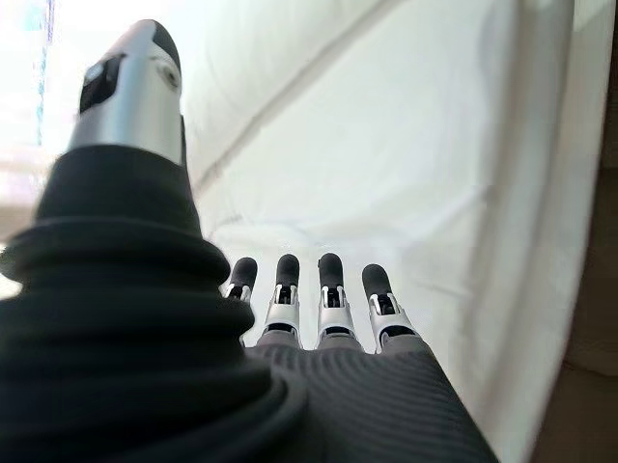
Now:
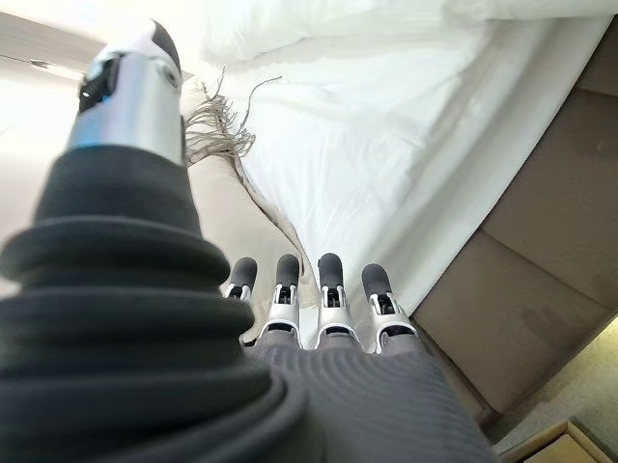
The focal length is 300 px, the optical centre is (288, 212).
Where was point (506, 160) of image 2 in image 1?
[558, 268]
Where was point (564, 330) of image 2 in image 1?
out of view
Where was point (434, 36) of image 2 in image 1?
[415, 155]
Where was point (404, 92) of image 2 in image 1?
[404, 220]
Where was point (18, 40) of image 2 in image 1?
out of view
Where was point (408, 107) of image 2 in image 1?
[420, 238]
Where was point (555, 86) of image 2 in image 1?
[571, 174]
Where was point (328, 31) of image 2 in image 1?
[280, 166]
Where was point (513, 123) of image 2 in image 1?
[548, 226]
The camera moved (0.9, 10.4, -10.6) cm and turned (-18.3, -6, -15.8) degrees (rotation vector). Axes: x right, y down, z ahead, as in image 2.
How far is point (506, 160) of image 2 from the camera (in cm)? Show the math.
Same point in image 1: (558, 268)
Lens distortion: too large to triangulate
Depth by eye ~ 40.6 cm
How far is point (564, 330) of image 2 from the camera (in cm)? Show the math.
Same point in image 1: out of view, so can't triangulate
Depth by eye ~ 36.3 cm
